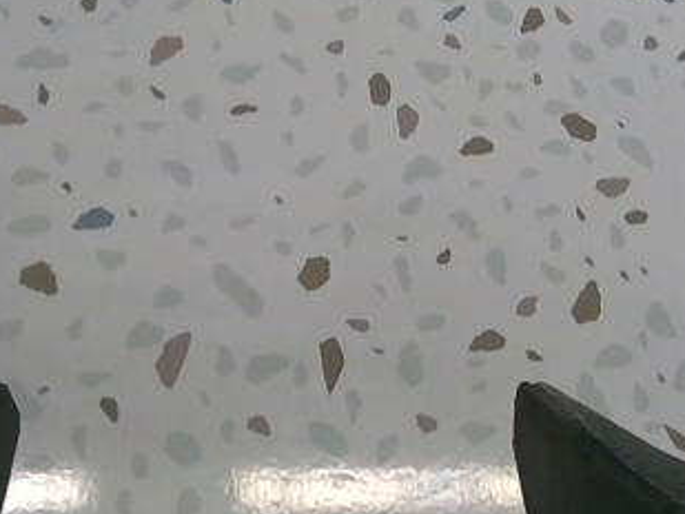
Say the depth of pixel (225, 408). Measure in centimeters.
39.4cm

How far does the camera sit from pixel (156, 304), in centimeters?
40.5cm

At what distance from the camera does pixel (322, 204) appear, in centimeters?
43.8cm

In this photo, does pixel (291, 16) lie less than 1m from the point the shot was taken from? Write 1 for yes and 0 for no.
1

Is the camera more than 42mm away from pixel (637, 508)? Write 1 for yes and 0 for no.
1

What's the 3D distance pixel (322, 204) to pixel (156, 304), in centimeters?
9.7cm

